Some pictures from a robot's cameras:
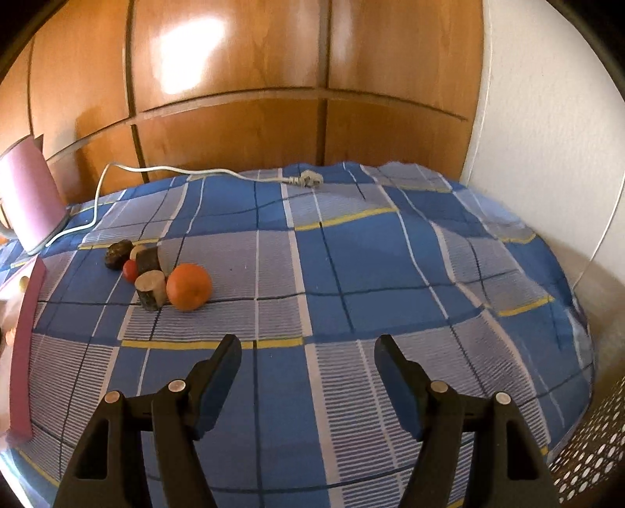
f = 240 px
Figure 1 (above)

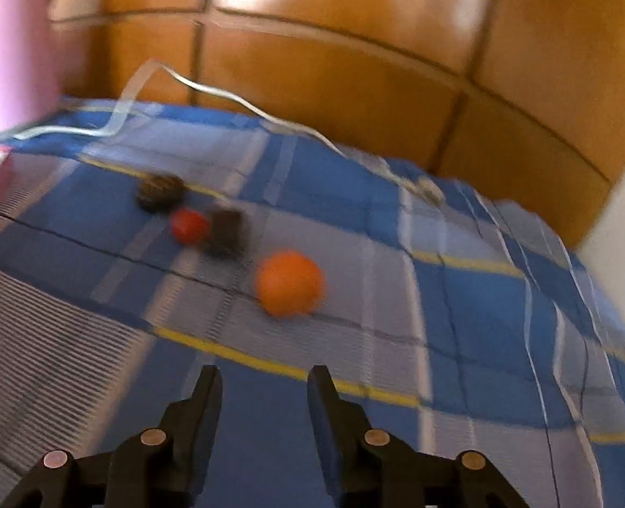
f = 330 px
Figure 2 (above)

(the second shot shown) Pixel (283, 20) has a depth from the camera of 373 mm.
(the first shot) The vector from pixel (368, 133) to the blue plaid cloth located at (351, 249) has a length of 316 mm.
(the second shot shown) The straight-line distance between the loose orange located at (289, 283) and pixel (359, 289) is 75 mm.
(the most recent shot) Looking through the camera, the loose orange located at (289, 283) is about 185 mm away.
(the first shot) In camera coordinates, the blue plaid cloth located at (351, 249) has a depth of 261 mm.
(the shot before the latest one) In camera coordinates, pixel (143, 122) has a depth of 329 mm.
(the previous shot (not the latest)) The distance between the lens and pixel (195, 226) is 287 mm.
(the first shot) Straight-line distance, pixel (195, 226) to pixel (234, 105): 260 mm.
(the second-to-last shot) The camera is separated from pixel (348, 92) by 363 mm.
